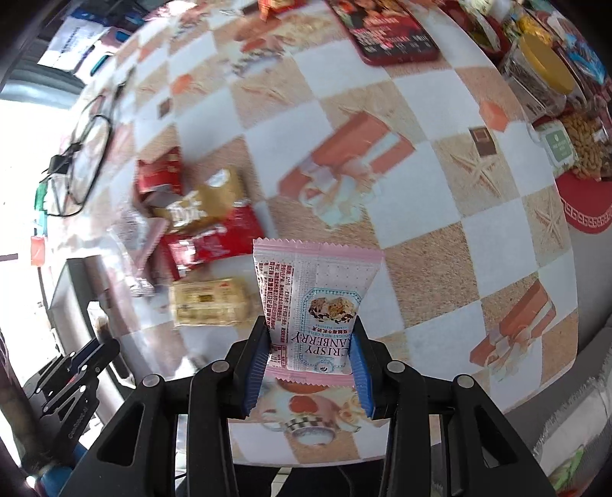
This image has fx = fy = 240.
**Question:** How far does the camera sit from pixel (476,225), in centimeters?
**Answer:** 15.7 cm

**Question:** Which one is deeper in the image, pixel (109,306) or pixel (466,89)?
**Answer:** Pixel (109,306)

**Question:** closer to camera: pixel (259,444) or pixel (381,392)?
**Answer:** Pixel (381,392)

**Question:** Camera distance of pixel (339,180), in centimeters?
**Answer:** 17.9 cm

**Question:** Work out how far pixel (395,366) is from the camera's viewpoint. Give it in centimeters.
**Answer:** 7.4 cm

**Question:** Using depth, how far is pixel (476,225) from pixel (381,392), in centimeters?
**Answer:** 16.2 cm

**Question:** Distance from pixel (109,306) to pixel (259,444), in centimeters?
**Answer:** 29.8 cm

